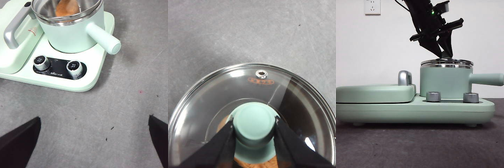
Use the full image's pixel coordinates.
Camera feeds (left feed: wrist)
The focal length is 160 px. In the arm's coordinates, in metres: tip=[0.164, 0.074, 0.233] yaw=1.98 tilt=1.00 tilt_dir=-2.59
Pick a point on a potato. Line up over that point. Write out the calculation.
Potato: pixel (67, 7)
Going straight down, the gripper lands at: (119, 164)
Error right in the picture ≈ -0.078 m
Error up in the picture ≈ 0.292 m
Picture right, in the arm's axes = (cos(yaw), sin(yaw)) = (cos(1.98), sin(1.98)) = (-0.398, 0.917)
Picture up, in the arm's axes = (-sin(yaw), cos(yaw)) = (-0.917, -0.398)
Move = error right * picture right + error up * picture up = -0.078 * (-0.398, 0.917) + 0.292 * (-0.917, -0.398) = (-0.237, -0.188) m
New position = tip + move = (0.164, 0.074) + (-0.237, -0.188) = (-0.073, -0.114) m
Distance to move = sqrt((-0.237)^2 + (-0.188)^2) = 0.303 m
Already lined up (within 0.02 m)? 0.303 >= 0.02, so no
